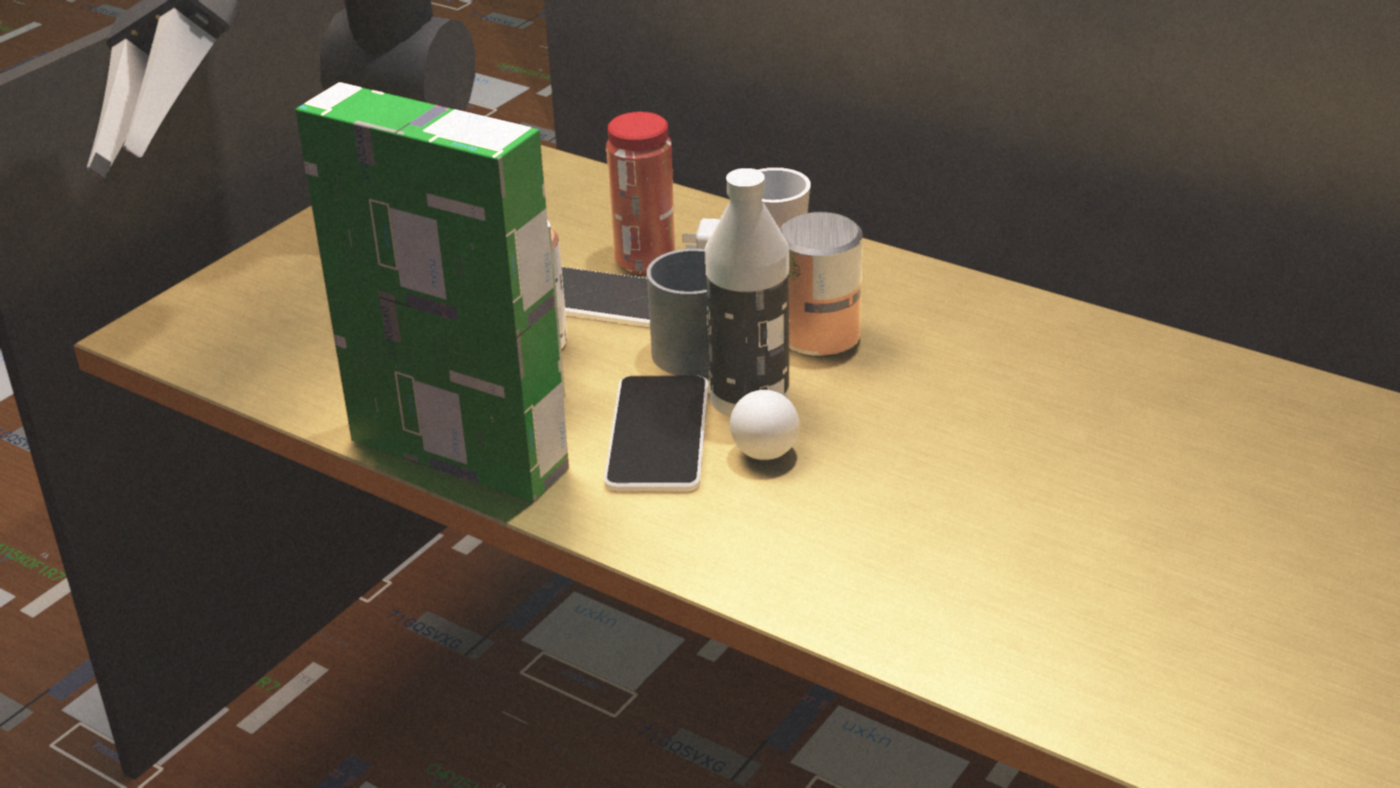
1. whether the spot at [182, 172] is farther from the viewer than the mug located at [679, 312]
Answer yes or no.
yes
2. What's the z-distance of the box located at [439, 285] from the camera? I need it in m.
around 1.41 metres
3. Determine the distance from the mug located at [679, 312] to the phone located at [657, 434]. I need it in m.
around 0.12 metres
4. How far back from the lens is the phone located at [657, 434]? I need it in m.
around 1.54 metres
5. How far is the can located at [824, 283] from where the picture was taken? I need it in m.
around 1.60 metres
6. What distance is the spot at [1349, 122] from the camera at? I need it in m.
around 1.68 metres
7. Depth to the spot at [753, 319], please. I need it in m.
around 1.51 metres
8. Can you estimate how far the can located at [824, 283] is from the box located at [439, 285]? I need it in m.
around 0.36 metres
